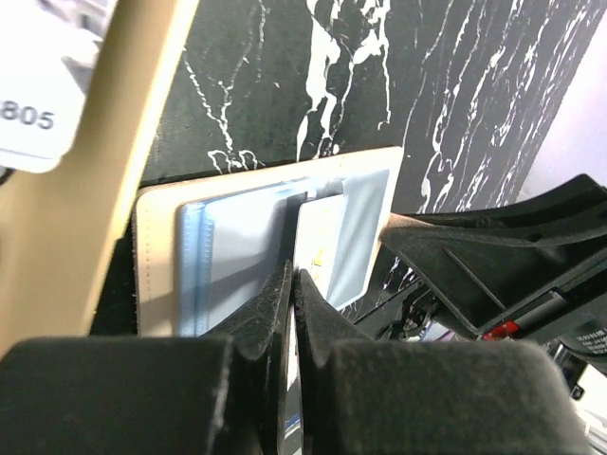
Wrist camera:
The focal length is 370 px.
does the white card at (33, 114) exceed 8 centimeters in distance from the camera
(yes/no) no
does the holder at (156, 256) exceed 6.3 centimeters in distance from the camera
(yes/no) yes
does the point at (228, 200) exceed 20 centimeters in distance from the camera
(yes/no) no
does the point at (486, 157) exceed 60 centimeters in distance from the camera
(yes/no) no
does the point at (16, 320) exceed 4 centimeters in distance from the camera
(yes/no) yes
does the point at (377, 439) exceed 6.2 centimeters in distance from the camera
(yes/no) no
